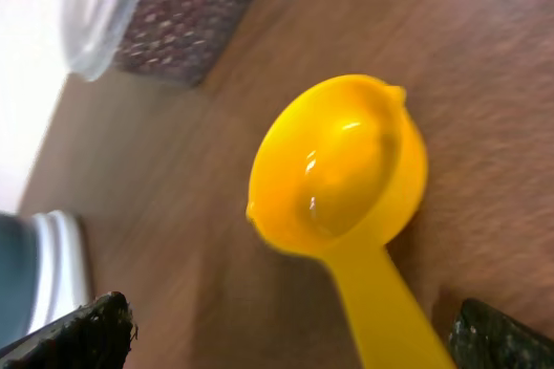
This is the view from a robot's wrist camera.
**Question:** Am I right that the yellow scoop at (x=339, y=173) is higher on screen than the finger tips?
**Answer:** yes

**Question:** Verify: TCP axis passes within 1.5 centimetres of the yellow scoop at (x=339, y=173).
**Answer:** no

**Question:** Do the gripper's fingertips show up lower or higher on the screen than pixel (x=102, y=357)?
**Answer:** higher

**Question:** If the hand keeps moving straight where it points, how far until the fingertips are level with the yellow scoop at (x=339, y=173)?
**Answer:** about 5.9 centimetres

